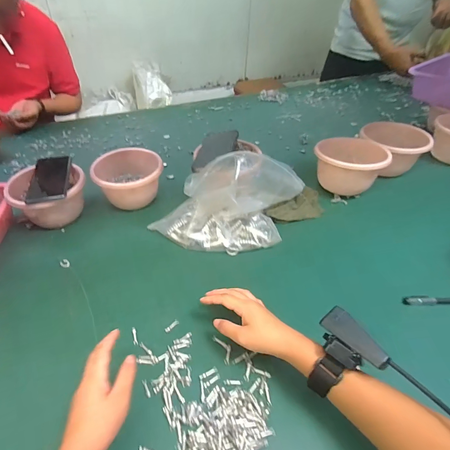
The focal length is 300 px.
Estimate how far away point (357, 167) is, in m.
0.62
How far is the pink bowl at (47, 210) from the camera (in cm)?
61.4
